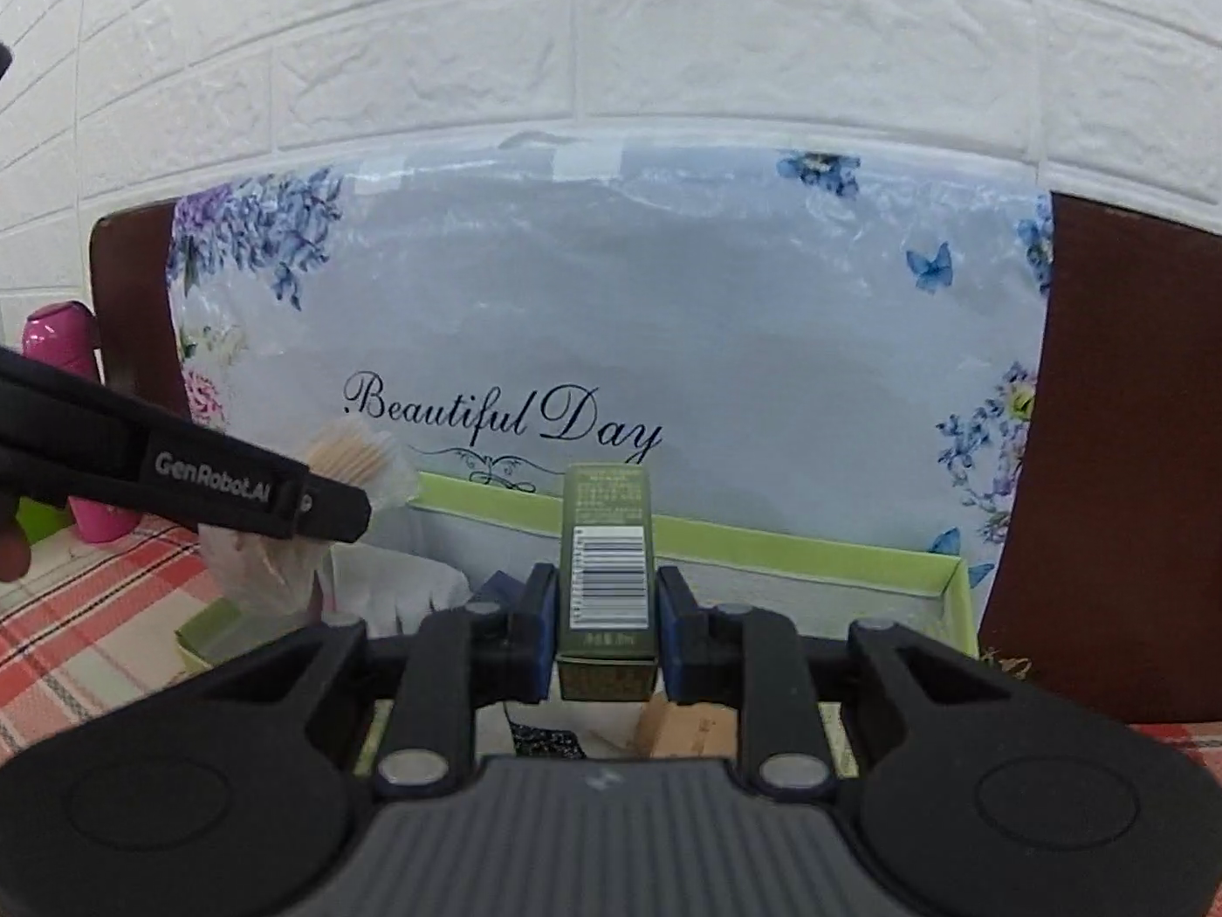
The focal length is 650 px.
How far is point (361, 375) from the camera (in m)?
0.323
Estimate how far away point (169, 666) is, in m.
0.294
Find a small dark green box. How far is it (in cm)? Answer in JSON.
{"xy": [607, 636], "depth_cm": 12.3}
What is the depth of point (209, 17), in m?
0.315
